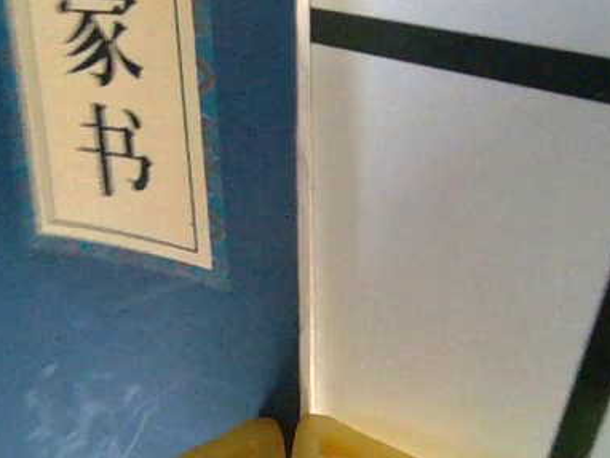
[INFO] depth reading for pixel column 154, row 382 (cm): 9
[INFO] pixel column 182, row 15 to pixel column 527, row 195 dist (cm): 4
[INFO] depth to pixel column 602, row 380 (cm): 7
[INFO] shallower of pixel column 527, row 195 and pixel column 208, row 343: pixel column 527, row 195
[INFO] point-to-point distance pixel column 602, row 380–pixel column 146, row 294 (cm): 6
